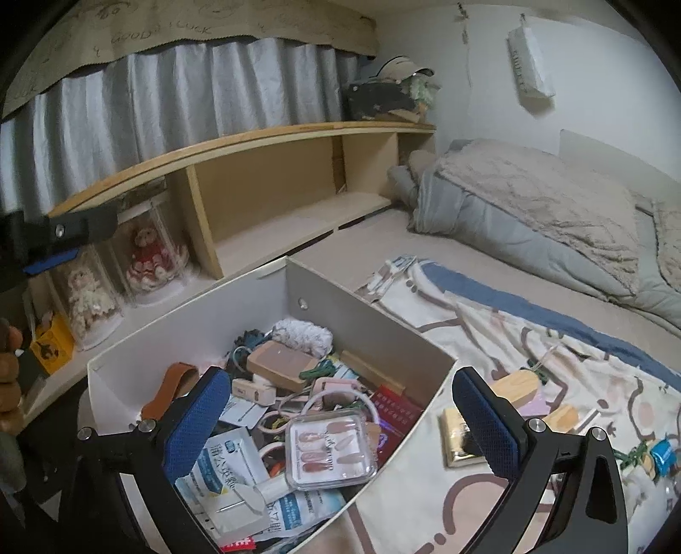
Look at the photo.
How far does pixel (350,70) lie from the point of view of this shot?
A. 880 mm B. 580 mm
A
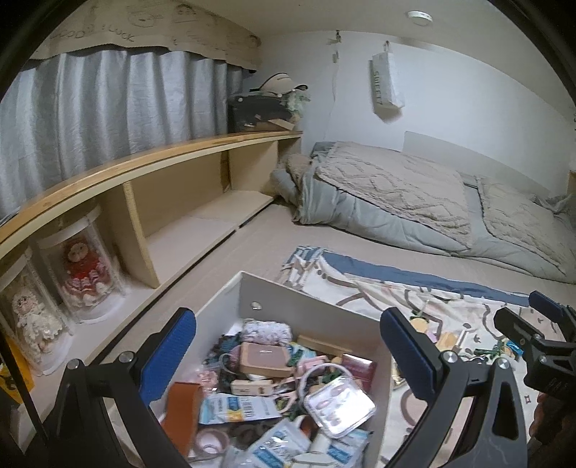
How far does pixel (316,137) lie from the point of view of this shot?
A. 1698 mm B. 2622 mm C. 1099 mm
C
